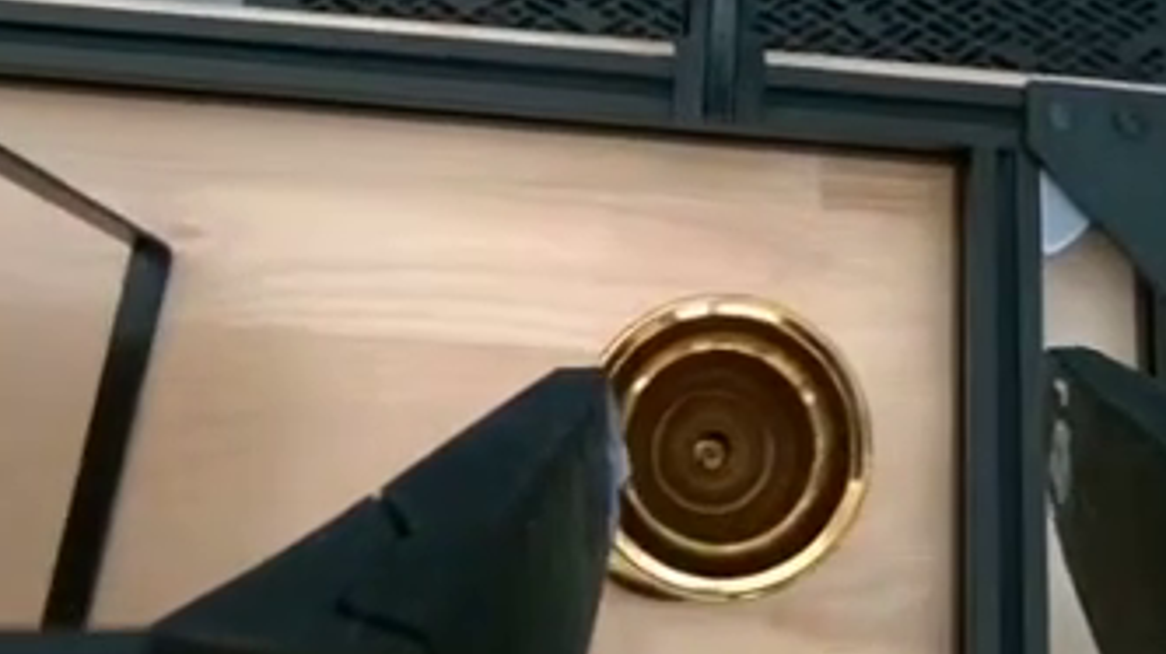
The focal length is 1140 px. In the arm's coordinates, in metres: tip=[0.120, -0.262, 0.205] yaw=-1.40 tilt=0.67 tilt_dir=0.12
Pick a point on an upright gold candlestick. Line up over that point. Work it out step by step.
Upright gold candlestick: at (730, 449)
Where the gripper would land: (729, 512)
Error right in the image: about 0.000 m
Error up in the image: about 0.017 m
Image right, in the arm's axes = (cos(yaw), sin(yaw)) = (cos(-1.40), sin(-1.40)) = (0.170, -0.985)
Image up, in the arm's axes = (-sin(yaw), cos(yaw)) = (0.985, 0.170)
Move = error right * image right + error up * image up = 0.000 * (0.170, -0.985) + 0.017 * (0.985, 0.170) = (0.017, 0.003) m
Goal = tip + move = (0.120, -0.262) + (0.017, 0.003) = (0.137, -0.259) m
Length of the move = sqrt(0.017^2 + 0.003^2) = 0.017 m
Lined up to begin with (within 0.02 m)? 0.017 < 0.02, so yes
